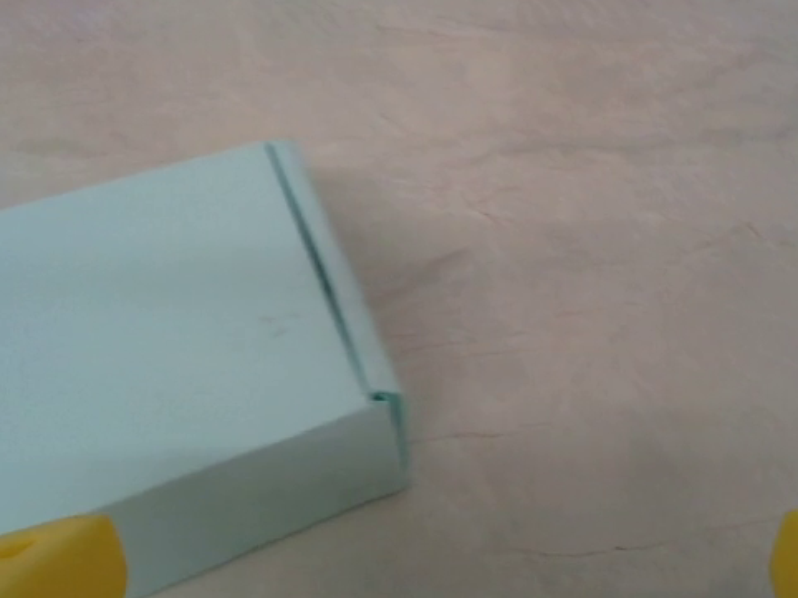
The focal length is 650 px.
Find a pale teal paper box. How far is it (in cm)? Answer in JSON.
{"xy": [151, 350], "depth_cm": 15.1}
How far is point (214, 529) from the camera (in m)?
0.15
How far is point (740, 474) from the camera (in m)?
0.17
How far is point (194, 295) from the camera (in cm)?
16.0
